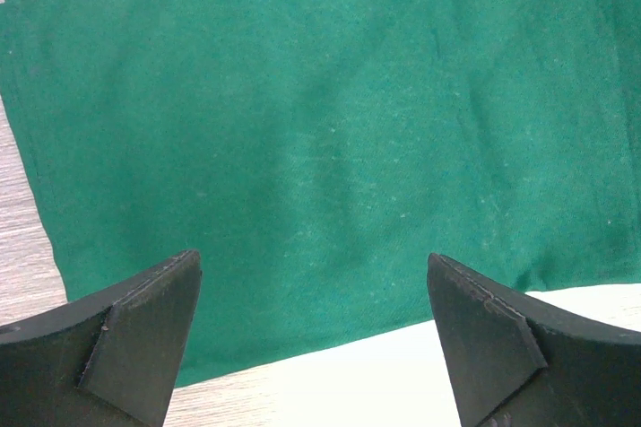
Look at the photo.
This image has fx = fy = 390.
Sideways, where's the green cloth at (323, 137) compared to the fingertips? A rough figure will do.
right 5 mm

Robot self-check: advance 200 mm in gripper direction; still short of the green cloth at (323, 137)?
no

